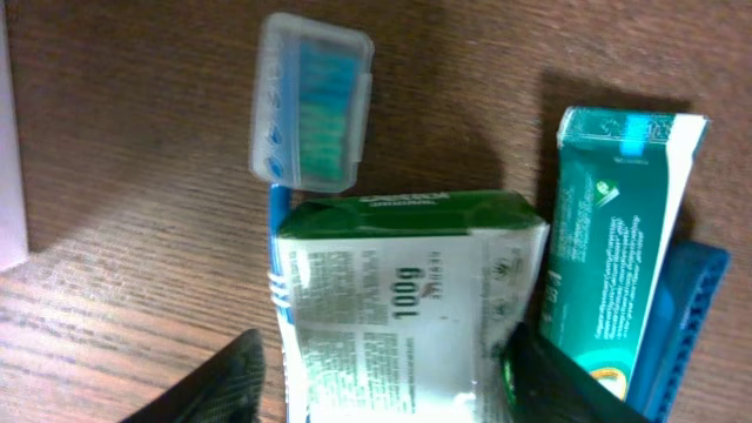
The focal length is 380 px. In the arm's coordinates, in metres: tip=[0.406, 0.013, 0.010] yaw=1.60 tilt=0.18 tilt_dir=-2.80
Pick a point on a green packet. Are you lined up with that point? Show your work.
Green packet: at (628, 150)
Spot straight below the gripper: (372, 350)
Error right in the picture ≈ 0.058 m
Error up in the picture ≈ 0.048 m
Picture right, in the arm's axes = (cos(yaw), sin(yaw)) = (cos(1.60), sin(1.60)) = (-0.029, 1.000)
Picture up, in the arm's axes = (-sin(yaw), cos(yaw)) = (-1.000, -0.029)
Move = error right · picture right + error up · picture up = 0.058 · (-0.029, 1.000) + 0.048 · (-1.000, -0.029) = (-0.050, 0.057) m
Target = tip + move = (0.406, 0.013) + (-0.050, 0.057) = (0.356, 0.070) m
Distance to move = √((-0.050)² + 0.057²) = 0.076 m
Lined up (within 0.02 m)? 0.076 ≥ 0.02, so no
